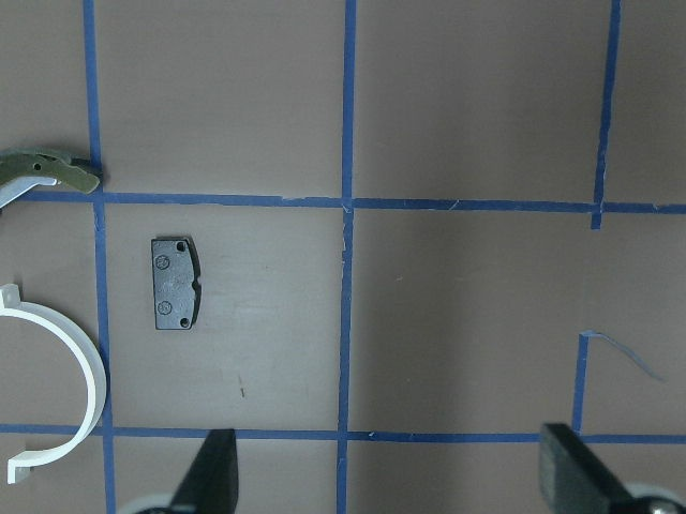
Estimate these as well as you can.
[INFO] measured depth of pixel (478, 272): 48.9 centimeters
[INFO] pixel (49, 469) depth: 51.6 centimeters
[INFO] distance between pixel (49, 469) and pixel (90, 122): 35.8 centimeters
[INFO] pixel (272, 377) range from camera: 50.3 centimeters
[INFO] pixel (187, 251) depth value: 47.4 centimeters
